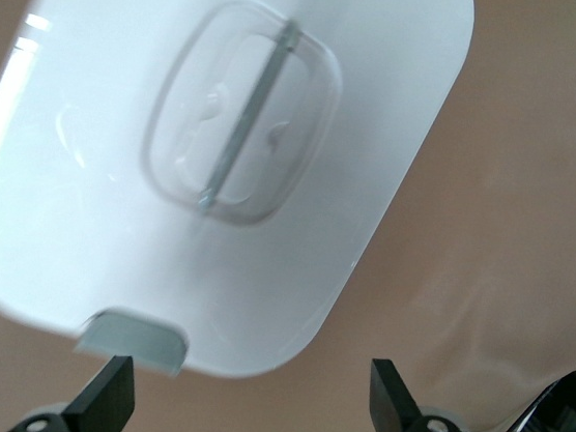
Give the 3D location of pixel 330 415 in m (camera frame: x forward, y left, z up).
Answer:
(0.494, -0.053, -0.246)

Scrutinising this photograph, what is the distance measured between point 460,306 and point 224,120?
1.344 feet

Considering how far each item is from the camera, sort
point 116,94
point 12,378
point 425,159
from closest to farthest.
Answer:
point 116,94, point 12,378, point 425,159

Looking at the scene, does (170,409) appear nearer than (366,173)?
No

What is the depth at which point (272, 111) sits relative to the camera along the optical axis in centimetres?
25.1

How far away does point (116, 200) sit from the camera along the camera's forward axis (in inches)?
9.29

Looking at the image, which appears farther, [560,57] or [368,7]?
[560,57]

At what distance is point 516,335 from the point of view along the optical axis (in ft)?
1.83

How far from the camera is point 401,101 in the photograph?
0.910 feet

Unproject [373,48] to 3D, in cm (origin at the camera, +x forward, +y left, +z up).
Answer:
(26.1, -5.5, 10.9)

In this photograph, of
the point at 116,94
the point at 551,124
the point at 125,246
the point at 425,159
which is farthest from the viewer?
the point at 551,124

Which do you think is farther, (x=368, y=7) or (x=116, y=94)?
(x=368, y=7)

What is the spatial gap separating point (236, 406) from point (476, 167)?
368mm

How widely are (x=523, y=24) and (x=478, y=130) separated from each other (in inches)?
3.97

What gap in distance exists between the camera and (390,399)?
123mm

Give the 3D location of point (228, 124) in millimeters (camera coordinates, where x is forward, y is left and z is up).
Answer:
(245, 37, 56)

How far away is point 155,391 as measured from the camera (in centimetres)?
39.9

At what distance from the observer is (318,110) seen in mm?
260

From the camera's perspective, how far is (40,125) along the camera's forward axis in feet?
0.70

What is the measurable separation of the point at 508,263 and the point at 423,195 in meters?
0.18

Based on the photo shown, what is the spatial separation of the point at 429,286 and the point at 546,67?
26.3 centimetres

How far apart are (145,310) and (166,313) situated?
0.01 metres

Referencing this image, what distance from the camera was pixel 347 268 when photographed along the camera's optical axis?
0.30m
